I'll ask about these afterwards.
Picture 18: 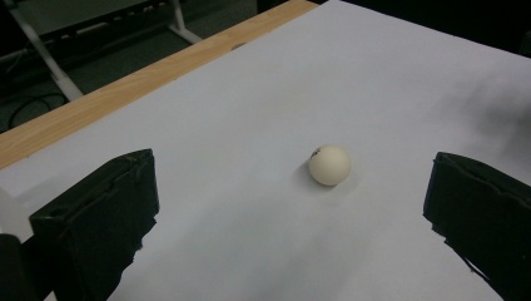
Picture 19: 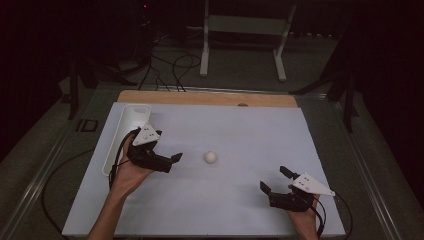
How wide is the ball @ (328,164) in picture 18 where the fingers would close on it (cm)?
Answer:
4.0 cm
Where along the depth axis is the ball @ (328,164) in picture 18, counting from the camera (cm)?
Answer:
25.0 cm
